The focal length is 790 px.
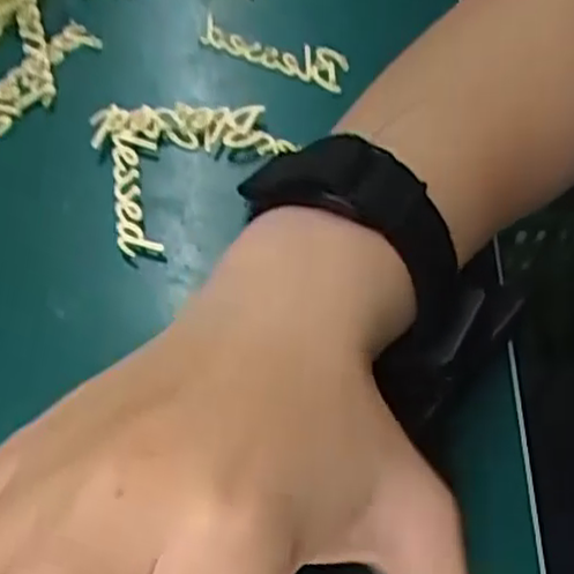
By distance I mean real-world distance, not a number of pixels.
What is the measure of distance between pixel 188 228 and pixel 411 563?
0.546 ft

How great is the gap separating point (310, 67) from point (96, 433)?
209mm

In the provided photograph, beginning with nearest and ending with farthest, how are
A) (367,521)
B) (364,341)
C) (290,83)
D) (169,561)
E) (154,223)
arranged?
(169,561)
(367,521)
(364,341)
(154,223)
(290,83)

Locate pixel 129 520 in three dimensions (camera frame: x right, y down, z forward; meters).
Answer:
(-0.027, 0.041, 0.137)

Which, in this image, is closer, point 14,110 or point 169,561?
point 169,561

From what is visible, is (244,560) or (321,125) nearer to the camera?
(244,560)

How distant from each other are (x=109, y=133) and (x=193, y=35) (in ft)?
0.204

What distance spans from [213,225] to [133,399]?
0.437 ft

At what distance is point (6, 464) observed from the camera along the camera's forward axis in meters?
0.163

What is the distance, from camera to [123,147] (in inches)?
12.15

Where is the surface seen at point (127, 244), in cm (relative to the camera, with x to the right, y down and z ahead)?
(-5.8, -1.5, 29.2)

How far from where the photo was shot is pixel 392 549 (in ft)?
0.549

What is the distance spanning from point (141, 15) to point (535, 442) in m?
0.278

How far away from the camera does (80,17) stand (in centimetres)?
34.4

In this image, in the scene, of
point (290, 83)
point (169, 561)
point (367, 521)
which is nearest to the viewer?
point (169, 561)

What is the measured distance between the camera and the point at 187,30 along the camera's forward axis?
0.342m

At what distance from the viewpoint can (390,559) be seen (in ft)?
0.546

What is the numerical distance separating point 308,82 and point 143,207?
87mm

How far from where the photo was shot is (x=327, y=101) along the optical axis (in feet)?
1.088

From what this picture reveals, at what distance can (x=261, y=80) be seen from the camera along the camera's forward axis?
0.338 m

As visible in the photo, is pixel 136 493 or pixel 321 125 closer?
pixel 136 493

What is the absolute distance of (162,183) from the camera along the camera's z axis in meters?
0.308

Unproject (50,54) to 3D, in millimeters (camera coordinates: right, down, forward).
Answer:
(-97, -95, 335)
